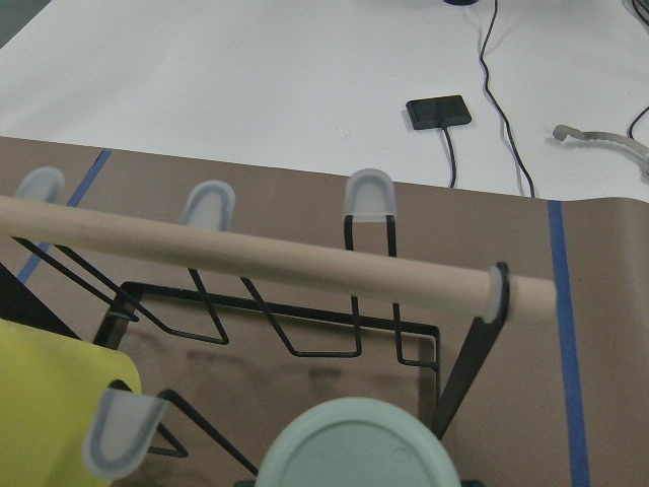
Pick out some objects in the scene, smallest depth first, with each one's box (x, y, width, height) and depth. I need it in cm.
wooden rod: [0, 196, 556, 128], 14.2 cm
gray plastic handle: [83, 389, 84, 91], 14.2 cm
gray plastic handle: [344, 168, 52, 54], 18.9 cm
gray plastic handle: [179, 181, 56, 50], 19.0 cm
gray plastic handle: [14, 166, 51, 37], 20.0 cm
black wire drying rack: [0, 238, 509, 237], 24.2 cm
small black box: [406, 95, 66, 35], 59.8 cm

